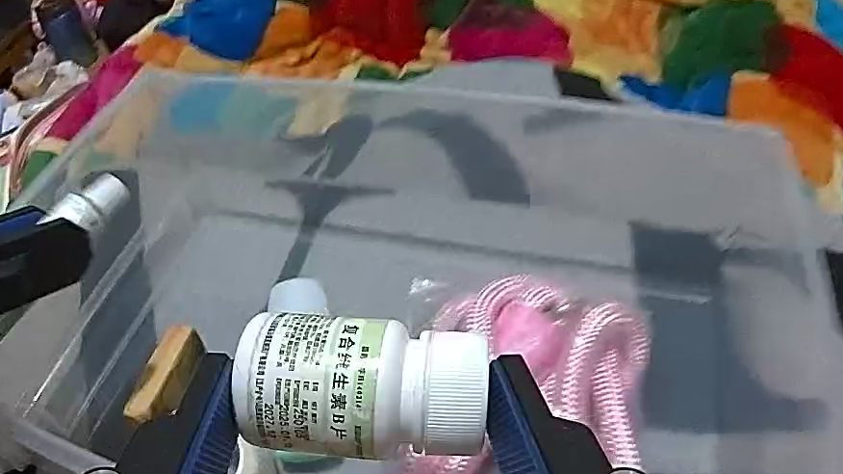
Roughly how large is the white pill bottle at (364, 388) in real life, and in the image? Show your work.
True size ≈ 4.7 cm
Opposite edges: (232, 376), (486, 399)
Size in pixels = sqrt((486 - 232)^2 + (399 - 376)^2) = 255 px
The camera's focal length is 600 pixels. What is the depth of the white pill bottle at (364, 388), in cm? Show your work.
Depth = focal length * true size / size in pixels = 600 * 4.7 / 255 = 11.1 cm
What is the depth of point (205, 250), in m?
0.265
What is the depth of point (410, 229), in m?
0.254
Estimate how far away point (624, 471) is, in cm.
7.4
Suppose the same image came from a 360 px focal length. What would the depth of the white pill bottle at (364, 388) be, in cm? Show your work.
Depth = focal length * true size / size in pixels = 360 * 4.7 / 255 = 6.6 cm
